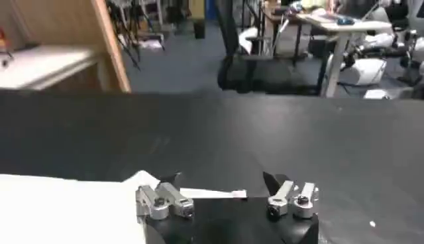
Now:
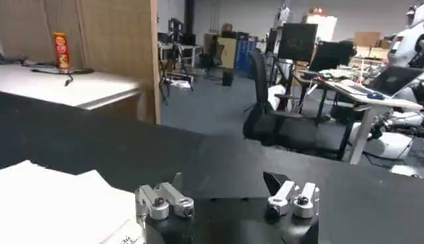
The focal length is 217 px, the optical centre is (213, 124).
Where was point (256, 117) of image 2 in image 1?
[228, 66]
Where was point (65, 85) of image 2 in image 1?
[3, 65]
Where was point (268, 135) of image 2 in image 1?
[242, 83]
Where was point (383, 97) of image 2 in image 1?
[354, 22]
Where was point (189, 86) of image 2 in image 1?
[160, 45]
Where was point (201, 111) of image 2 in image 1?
[176, 69]
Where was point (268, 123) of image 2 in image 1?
[240, 70]
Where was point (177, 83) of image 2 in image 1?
[147, 44]
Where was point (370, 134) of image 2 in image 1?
[344, 64]
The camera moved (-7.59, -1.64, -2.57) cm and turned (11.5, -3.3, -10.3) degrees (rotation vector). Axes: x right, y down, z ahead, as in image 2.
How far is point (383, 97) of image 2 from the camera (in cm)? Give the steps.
Same point in image 1: (354, 22)
Lens distortion: small
With the camera's turn undone = (354, 22) rotated by (-11.5, 3.3, 10.3) degrees = (375, 95)
Disparity in x = 375 - 383 = -8 px, too small to triangulate
Estimated depth ≈ 137.0 cm
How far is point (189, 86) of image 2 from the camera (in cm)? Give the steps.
Same point in image 1: (160, 45)
Lens distortion: small
With the camera's turn undone = (160, 45) rotated by (-11.5, 3.3, 10.3) degrees = (186, 85)
Disparity in x = 186 - 189 = -3 px, too small to triangulate
Estimated depth ≈ 487.3 cm
